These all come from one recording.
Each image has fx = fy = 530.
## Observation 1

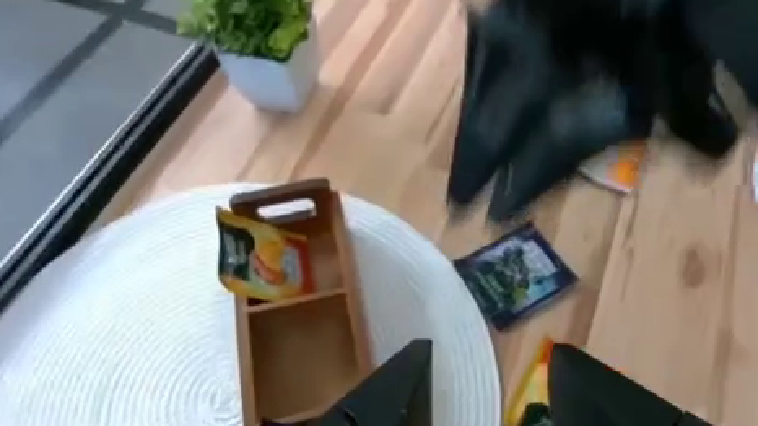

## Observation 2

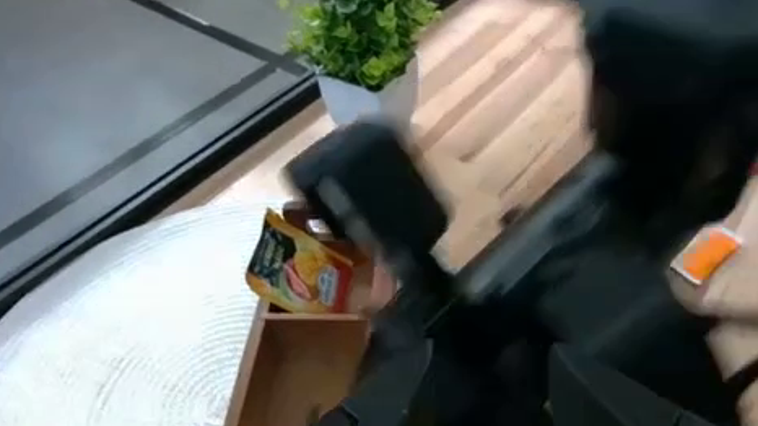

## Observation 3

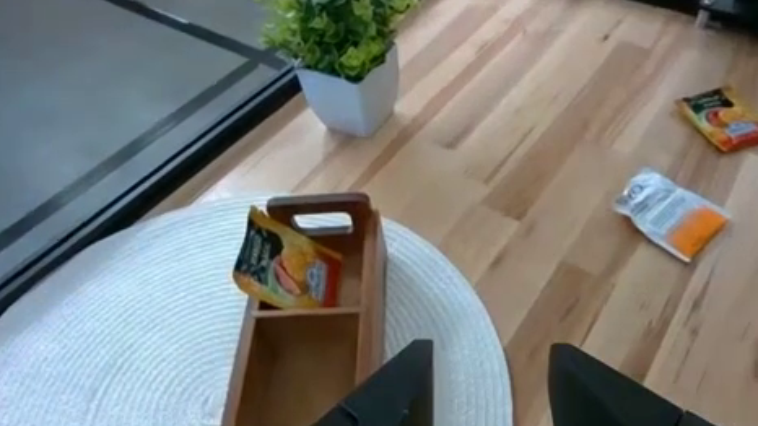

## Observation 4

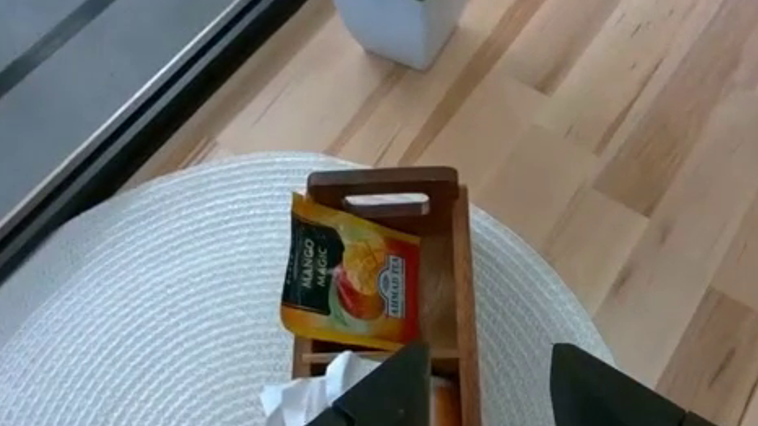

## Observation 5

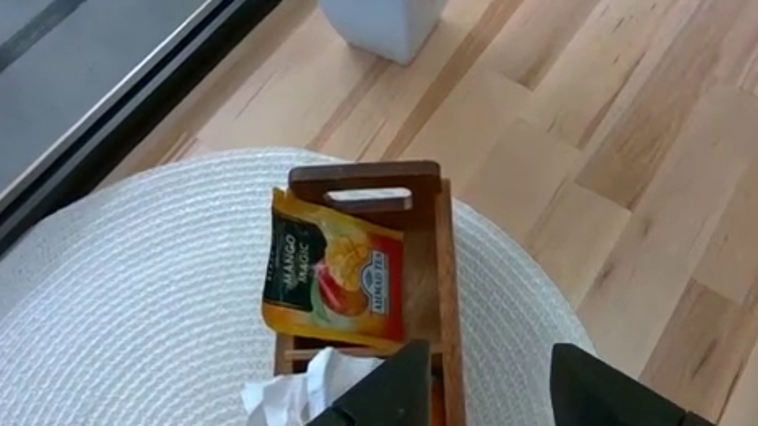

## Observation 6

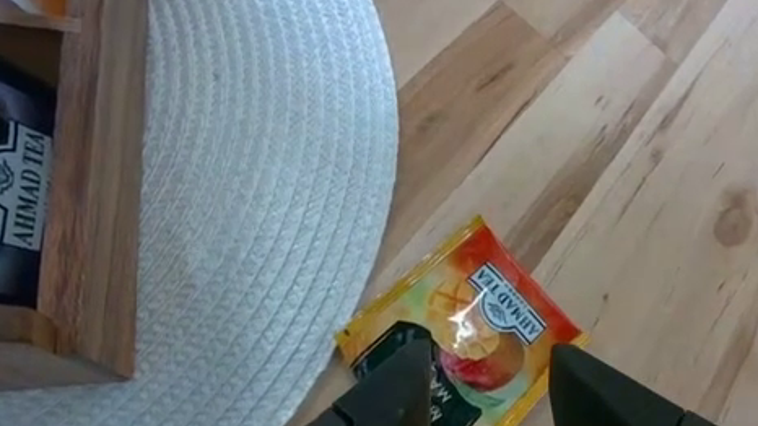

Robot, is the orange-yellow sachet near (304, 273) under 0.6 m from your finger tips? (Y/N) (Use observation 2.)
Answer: Y.
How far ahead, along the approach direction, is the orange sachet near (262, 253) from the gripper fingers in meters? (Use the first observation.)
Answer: Around 0.259 m forward.
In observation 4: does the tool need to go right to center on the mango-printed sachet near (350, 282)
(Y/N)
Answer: N.
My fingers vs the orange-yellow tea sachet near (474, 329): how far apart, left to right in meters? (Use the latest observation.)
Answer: It comes to 0.003 m to the left.
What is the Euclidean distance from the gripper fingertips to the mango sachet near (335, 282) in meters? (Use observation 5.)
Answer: Around 0.151 m to the mango sachet near (335, 282).
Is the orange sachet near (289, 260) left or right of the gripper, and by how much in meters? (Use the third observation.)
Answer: Approximately 0.122 m to the left.
